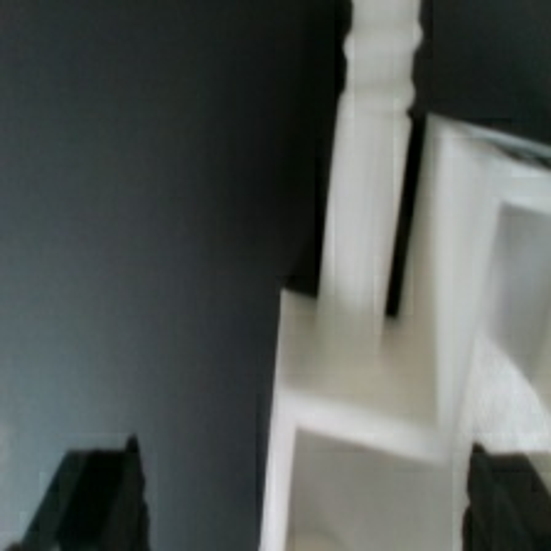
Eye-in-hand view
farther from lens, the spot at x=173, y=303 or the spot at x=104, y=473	The spot at x=173, y=303
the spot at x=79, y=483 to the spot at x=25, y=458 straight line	0.060 meters
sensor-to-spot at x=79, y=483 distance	0.071 meters
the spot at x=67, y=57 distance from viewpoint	0.093 meters
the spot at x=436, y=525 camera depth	0.111 meters
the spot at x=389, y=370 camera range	0.086 meters
